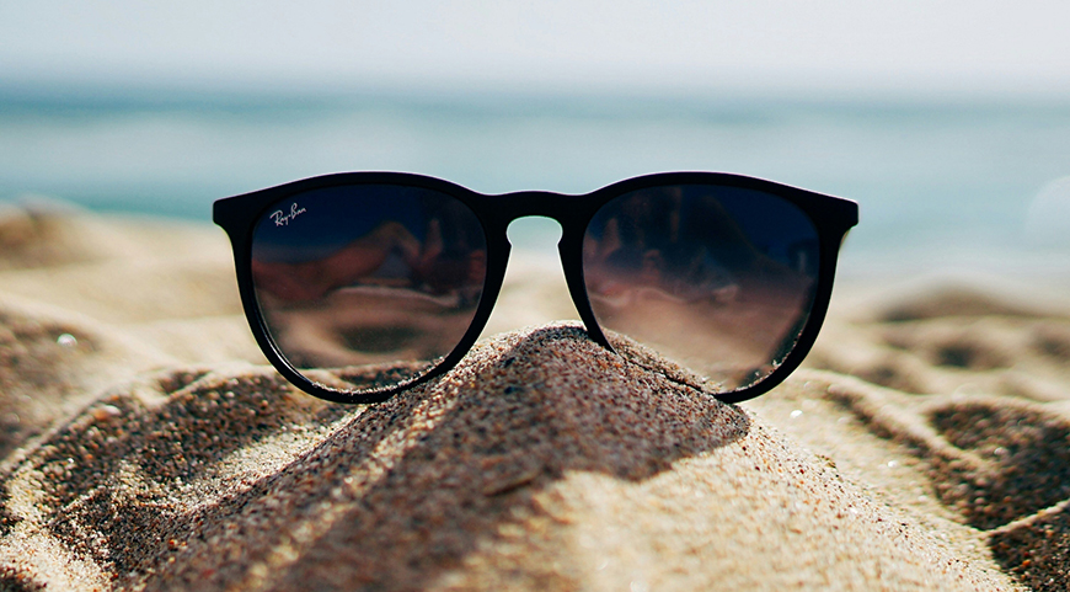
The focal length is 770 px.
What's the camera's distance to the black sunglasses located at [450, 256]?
0.175 m
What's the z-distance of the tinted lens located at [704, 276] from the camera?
0.177 m
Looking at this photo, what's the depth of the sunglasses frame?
0.174 m
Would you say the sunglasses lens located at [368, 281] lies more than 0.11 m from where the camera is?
yes
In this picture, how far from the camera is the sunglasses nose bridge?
0.171 m
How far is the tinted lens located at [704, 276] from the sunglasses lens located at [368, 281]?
0.078 m
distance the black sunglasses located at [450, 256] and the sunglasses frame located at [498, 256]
0.011 m
